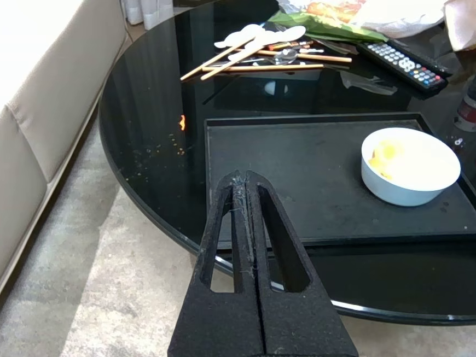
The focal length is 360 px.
[request] Looking at the dish, how wide is it, in m?
[reply] approximately 0.124 m
[request] How much distance separates the camera from the dish, in m?
[reply] approximately 0.512 m
